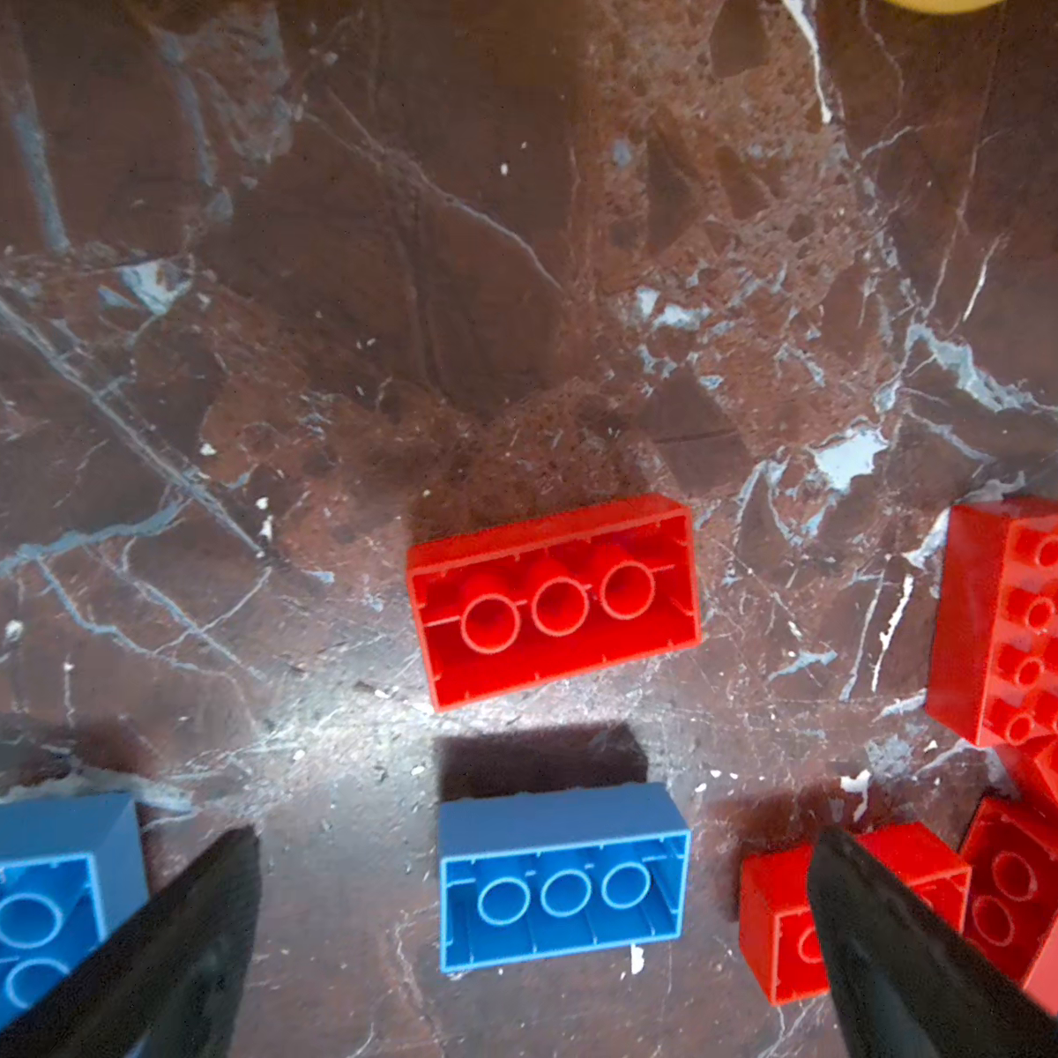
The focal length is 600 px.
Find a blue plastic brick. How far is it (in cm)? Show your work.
Location: (562, 868)
Edges: (441, 888), (686, 862)
Size in pixels = √((686 − 441)² + (888 − 862)²) = 246 px
Real size ≈ 6.5 cm
Distance from the camera = focal length × real size / size in pixels = 600 × 6.5 / 246 = 15.9 cm
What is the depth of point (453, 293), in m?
0.135
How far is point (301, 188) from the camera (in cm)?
12.5
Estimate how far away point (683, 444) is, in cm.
15.4
